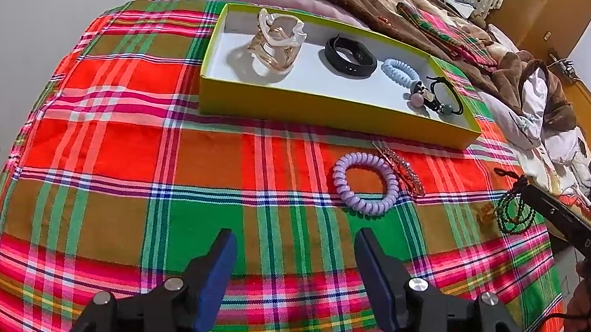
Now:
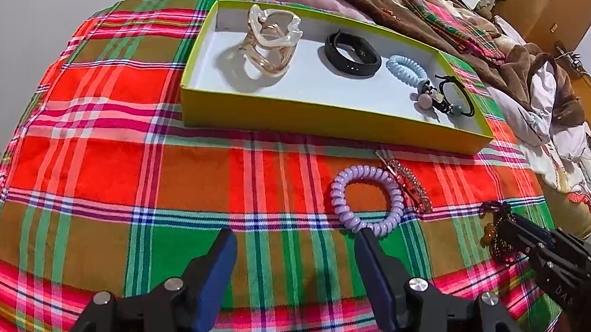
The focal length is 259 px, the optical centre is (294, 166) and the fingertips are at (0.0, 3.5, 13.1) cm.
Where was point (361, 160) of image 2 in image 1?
[359, 149]
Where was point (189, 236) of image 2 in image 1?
[205, 209]
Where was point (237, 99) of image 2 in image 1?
[251, 89]
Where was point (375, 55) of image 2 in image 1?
[372, 58]
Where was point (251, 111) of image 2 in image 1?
[262, 101]
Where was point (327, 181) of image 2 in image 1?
[329, 165]
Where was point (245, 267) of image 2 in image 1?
[258, 237]
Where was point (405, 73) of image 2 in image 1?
[398, 75]
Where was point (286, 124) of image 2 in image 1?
[292, 115]
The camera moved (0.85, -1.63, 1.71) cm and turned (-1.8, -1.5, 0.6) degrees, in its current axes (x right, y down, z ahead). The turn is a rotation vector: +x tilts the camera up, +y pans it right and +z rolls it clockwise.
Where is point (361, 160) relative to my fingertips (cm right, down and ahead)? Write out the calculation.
Same point in image 1: (359, 149)
Lens distortion: small
Corrected for the turn = (359, 149) rotated by (1.8, 1.5, -0.6) degrees = (366, 140)
Parallax in y = 140 - 160 = -20 px
Pixels from centre = 140 - 166 = -26 px
Depth = (focal length * move down - pixels from centre * move ahead) / parallax = (259 * (-1.63) - (-26) * 1.71) / (-20) = (-422.17 - (-44.46)) / (-20) = -377.71 / (-20) = 18.9 cm
Right of the camera = (x - centre x) * depth / focal length = (361 - 294) * 18.9 / 259 = 4.9 cm
Down from the camera = (y - centre y) * depth / focal length = (160 - 166) * 18.9 / 259 = -0.4 cm
Offset = (right, down, depth) - fingertips = (4.9, -0.4, 18.9) - (0.0, 3.5, 13.1) = (4.9, -3.9, 5.8) cm
Between the fingers? no
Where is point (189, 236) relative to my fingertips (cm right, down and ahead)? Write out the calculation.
Same point in image 1: (205, 209)
Lens distortion: too large to triangulate
Depth by eye ≈ 12.5 cm
Right of the camera ≈ -5.5 cm
Down from the camera ≈ 3.7 cm
Offset = (right, down, depth) - fingertips = (-5.5, 3.7, 12.5) - (0.0, 3.5, 13.1) = (-5.5, 0.2, -0.6) cm
Between the fingers? no
